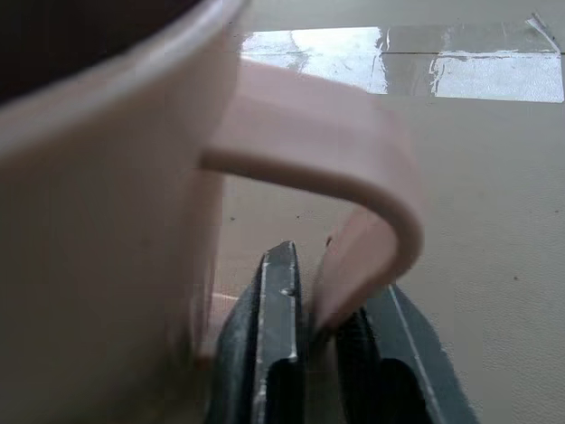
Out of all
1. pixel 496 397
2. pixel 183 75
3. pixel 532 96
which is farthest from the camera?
pixel 532 96

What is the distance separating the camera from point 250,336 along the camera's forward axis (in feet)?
0.213

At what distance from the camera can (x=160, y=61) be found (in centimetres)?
4.9

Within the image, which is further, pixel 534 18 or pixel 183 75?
pixel 534 18

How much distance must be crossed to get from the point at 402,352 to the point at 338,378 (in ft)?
0.059

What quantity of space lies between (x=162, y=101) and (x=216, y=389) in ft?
0.134

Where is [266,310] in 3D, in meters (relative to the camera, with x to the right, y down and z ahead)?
(-0.003, 0.019, 0.067)

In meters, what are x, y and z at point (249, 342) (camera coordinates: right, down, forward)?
(-0.006, 0.023, 0.063)

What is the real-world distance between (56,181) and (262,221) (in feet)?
0.248

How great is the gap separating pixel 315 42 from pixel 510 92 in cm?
9.5

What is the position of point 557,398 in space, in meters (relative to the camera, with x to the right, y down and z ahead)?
(0.060, 0.041, 0.078)

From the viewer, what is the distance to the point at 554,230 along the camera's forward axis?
4.05 inches

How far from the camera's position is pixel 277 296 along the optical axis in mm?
70

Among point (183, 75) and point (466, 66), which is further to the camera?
point (466, 66)

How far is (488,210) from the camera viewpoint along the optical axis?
0.367ft

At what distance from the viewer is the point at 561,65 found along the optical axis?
0.485ft

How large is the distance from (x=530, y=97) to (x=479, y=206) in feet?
0.208

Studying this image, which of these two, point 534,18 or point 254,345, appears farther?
point 534,18

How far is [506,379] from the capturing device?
8.3cm

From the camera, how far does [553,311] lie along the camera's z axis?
0.089 meters

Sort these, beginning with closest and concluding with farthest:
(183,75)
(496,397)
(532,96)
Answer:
(183,75) < (496,397) < (532,96)

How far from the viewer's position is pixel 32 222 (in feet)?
0.149

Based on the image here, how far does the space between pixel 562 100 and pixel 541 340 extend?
0.099m
